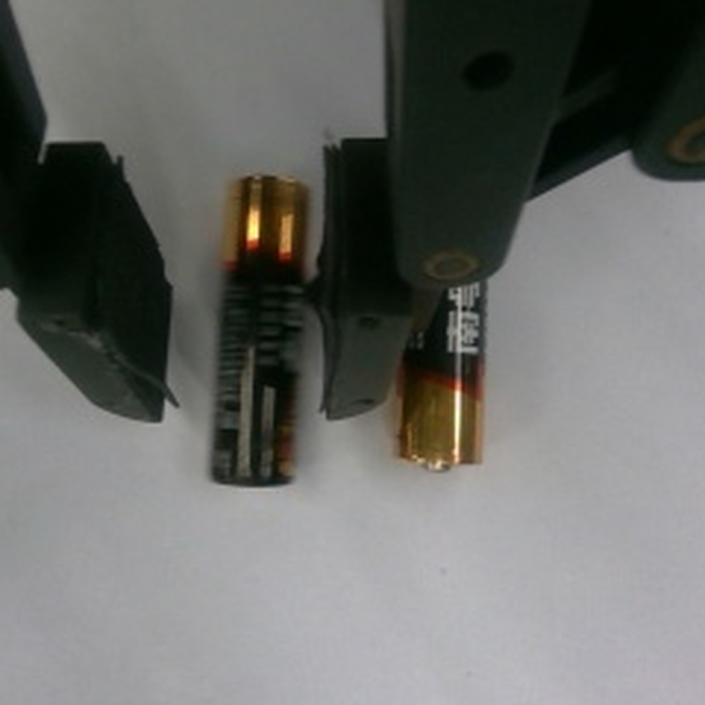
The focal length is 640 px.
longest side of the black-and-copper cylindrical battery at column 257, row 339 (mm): 49
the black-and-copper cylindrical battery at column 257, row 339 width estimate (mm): 13
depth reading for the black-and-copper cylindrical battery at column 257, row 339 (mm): 101
